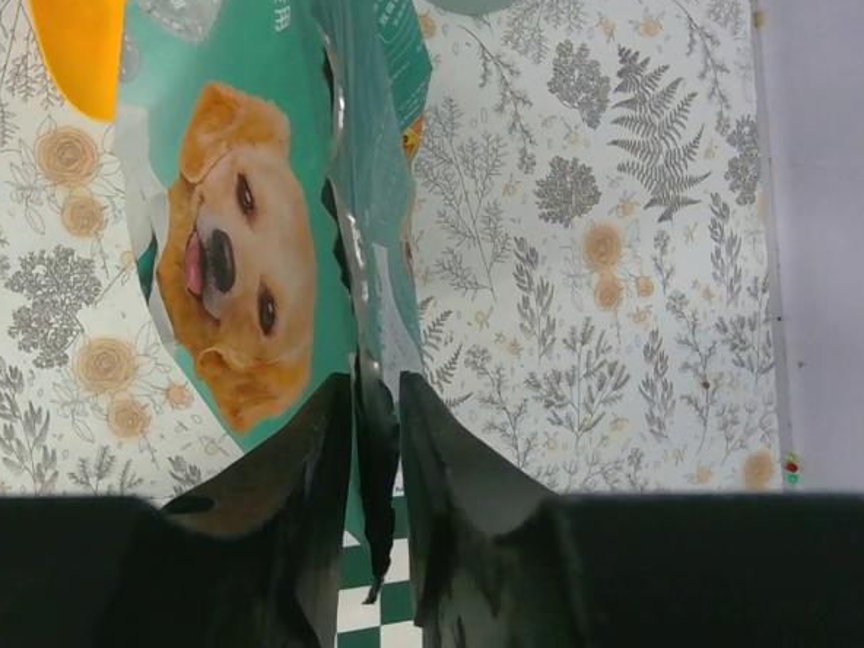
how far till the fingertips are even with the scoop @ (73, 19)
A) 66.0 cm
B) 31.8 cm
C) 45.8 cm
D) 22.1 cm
B
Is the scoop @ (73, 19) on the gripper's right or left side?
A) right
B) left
B
